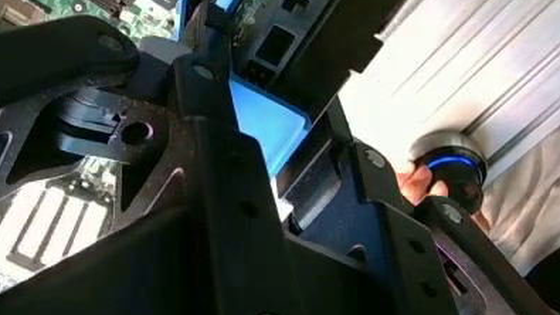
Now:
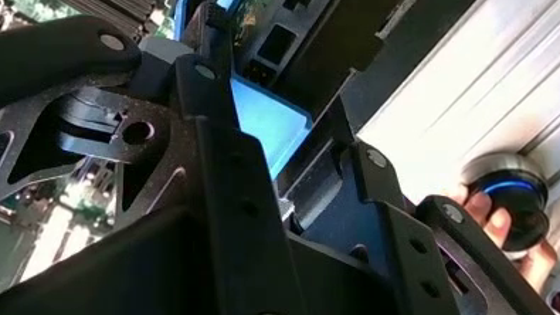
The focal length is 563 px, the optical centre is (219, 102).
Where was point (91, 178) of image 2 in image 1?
hidden
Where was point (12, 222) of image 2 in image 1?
out of view
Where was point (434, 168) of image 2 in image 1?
[386, 144]
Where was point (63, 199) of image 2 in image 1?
hidden
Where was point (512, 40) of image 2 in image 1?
[457, 26]
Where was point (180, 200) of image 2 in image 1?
on the gripper
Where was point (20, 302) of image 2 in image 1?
on the gripper
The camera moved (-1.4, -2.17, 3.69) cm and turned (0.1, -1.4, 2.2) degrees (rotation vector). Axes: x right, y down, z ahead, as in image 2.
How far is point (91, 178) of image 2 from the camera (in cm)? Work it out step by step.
Same point in image 1: hidden, so can't triangulate
Estimated depth ≈ 47.2 cm
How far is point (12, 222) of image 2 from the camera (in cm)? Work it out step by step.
Same point in image 1: out of view, so can't triangulate
Estimated depth ≈ 45.3 cm
